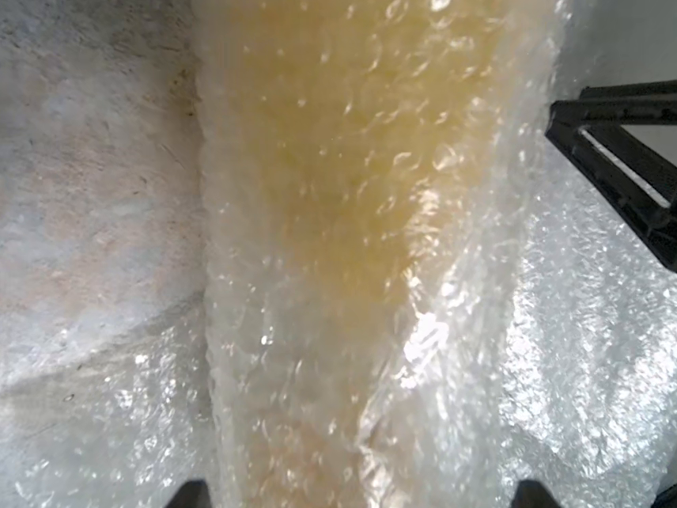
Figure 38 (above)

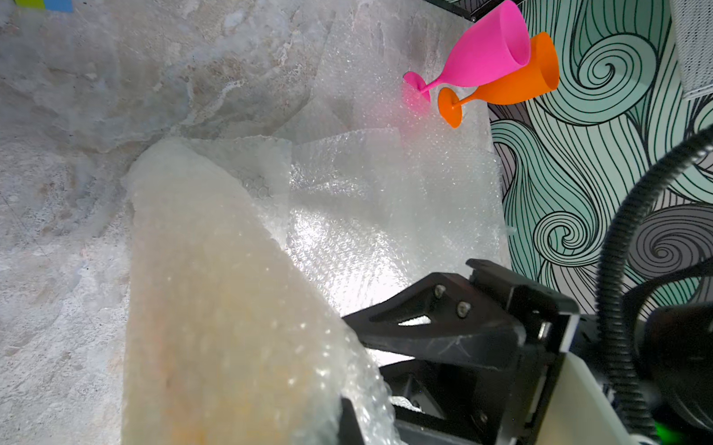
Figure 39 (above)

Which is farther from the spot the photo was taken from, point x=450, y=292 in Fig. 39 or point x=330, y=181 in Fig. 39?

Point x=330, y=181 in Fig. 39.

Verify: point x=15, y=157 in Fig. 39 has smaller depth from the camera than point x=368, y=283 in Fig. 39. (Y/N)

Y.

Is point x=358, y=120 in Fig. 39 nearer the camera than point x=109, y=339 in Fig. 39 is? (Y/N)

N.

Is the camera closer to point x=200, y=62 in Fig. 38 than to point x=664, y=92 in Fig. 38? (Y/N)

Y.

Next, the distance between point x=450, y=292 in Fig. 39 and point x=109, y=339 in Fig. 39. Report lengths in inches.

11.4in.

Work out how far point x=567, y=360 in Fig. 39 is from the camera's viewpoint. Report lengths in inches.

5.8in.

